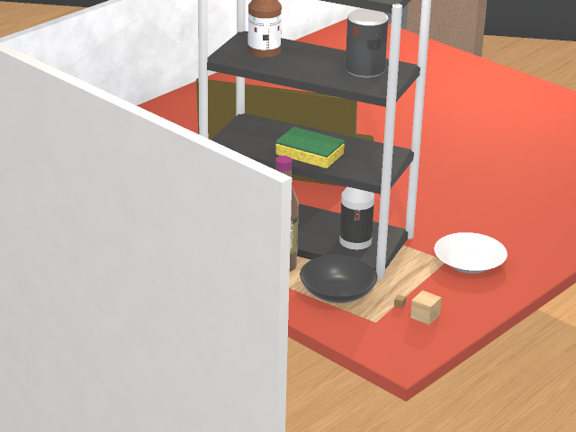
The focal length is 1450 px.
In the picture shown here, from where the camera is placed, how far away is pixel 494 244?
286.6 centimetres

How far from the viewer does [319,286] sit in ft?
9.020

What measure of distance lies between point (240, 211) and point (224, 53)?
2.463 feet

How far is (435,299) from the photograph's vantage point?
2.657m

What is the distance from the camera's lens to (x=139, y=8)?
3305 mm

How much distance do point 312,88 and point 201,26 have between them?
23.8cm

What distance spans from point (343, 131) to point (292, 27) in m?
0.796

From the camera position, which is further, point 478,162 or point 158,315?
point 478,162

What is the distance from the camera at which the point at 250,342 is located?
2172 millimetres

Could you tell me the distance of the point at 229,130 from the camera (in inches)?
113.43

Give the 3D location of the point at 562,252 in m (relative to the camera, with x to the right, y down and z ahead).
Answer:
(0.545, 0.072, 2.884)

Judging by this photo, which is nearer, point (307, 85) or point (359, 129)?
point (307, 85)

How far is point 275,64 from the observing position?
2.723m

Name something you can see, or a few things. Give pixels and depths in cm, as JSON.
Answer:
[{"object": "cube", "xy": [426, 307], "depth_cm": 264.2}, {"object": "bottle", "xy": [356, 218], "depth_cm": 280.9}]

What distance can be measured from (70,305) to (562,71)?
3.134 m

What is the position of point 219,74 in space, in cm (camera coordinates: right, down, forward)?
(-16.9, -34.8, 357.5)

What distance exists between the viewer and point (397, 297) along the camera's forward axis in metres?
2.700

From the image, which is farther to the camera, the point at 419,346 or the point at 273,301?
the point at 419,346
